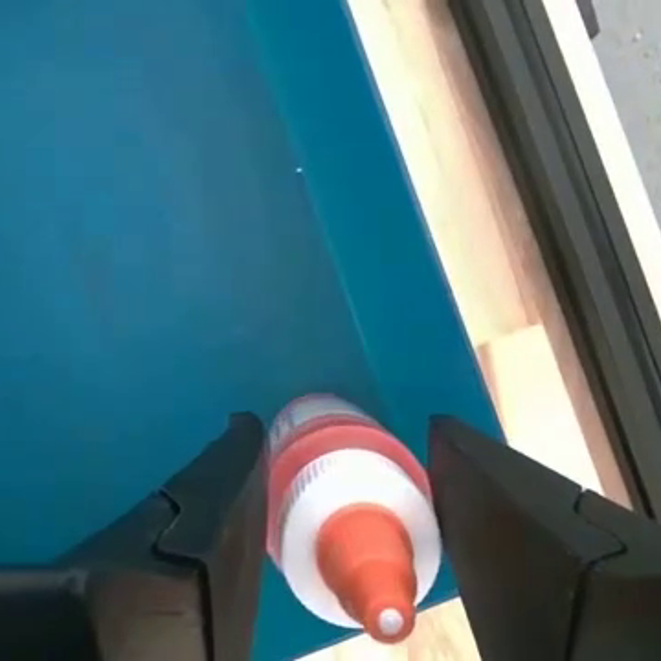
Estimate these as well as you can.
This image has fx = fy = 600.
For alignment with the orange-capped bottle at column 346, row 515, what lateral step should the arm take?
Left 0.1 in
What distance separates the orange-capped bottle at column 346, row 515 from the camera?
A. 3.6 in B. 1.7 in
A
